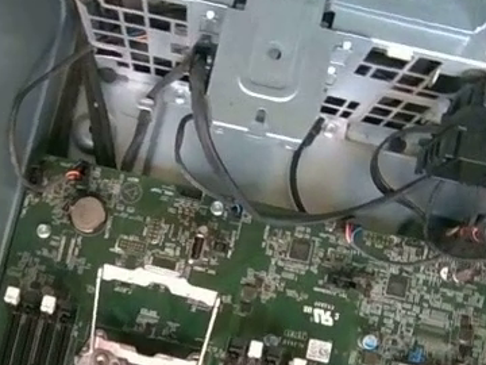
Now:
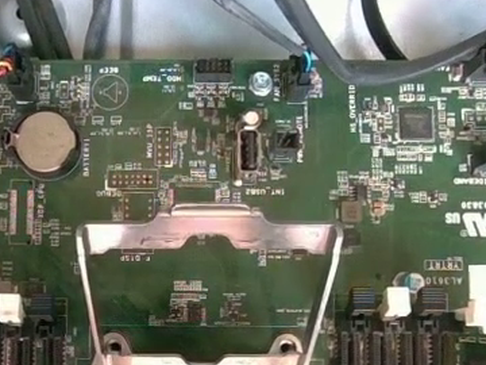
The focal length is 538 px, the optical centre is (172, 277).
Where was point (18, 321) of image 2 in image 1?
[51, 312]
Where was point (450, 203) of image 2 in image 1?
[308, 300]
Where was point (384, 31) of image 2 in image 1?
[296, 192]
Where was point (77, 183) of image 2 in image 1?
[100, 241]
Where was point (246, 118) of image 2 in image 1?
[201, 228]
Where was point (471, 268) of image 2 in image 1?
[311, 340]
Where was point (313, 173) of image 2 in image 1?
[234, 266]
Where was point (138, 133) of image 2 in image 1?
[141, 220]
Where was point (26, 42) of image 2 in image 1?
[90, 146]
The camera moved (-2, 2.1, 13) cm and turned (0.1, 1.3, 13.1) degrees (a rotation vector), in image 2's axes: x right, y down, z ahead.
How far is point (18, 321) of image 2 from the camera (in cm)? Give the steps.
Same point in image 1: (51, 312)
Lens distortion: small
Without the rotation = (51, 312) rotated by (-0.1, -1.3, -13.1) degrees = (49, 341)
Shift in x = 49 - 18 = 31 px
Pixels from centre = 49 - 172 = -123 px
Depth = (focal length · move right - pixels from centre · move ahead) / shift = (538 · (-2) - (-123) · 13) / 31 = (-1076 - (-1599)) / 31 = 523 / 31 = 16.9 cm
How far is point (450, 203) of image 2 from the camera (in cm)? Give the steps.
Same point in image 1: (308, 300)
Lens distortion: small
Without the rotation = (308, 300) rotated by (-0.1, -1.3, -13.1) degrees = (297, 271)
Shift in x = 297 - 450 = -153 px
Pixels from centre = 297 - 172 = 125 px
Depth = (focal length · move right - pixels from centre · move ahead) / shift = (538 · (-2) - 125 · 13) / (-153) = (-1076 - 1625) / (-153) = -2701 / (-153) = 17.7 cm
